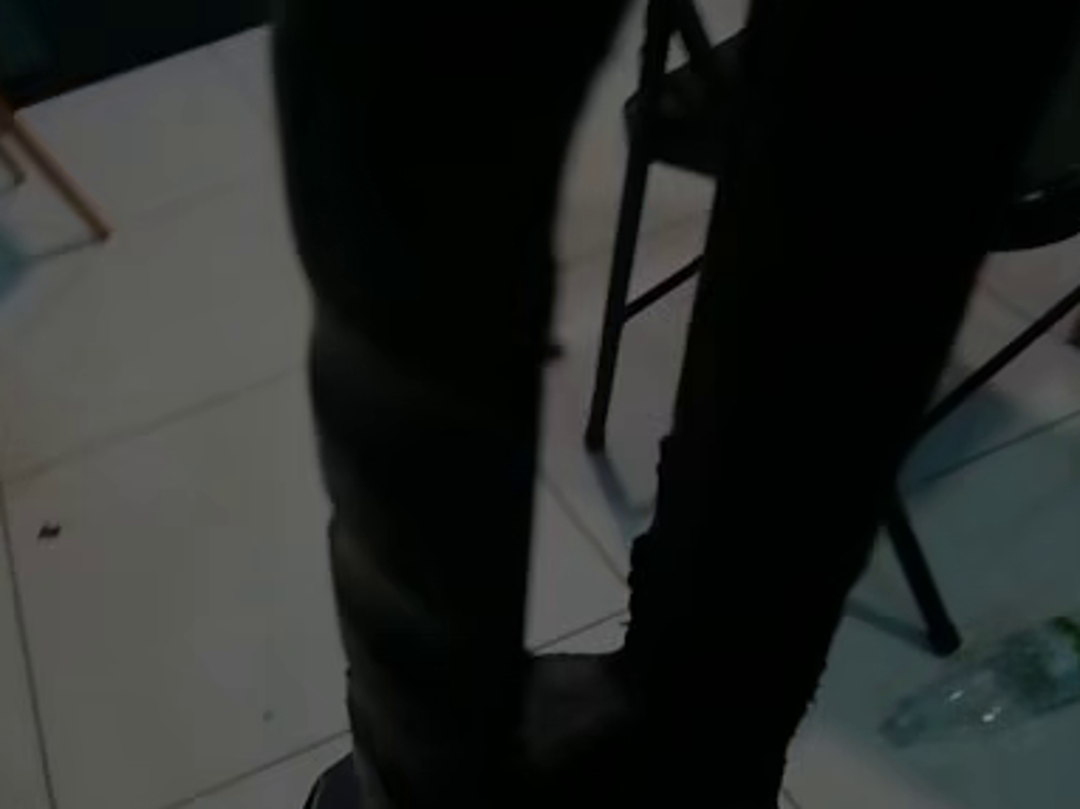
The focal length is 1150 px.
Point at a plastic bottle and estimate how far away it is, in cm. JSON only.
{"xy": [1010, 680], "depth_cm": 88.2}
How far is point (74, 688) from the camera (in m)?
1.04
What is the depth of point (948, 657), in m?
0.91
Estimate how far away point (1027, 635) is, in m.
0.90
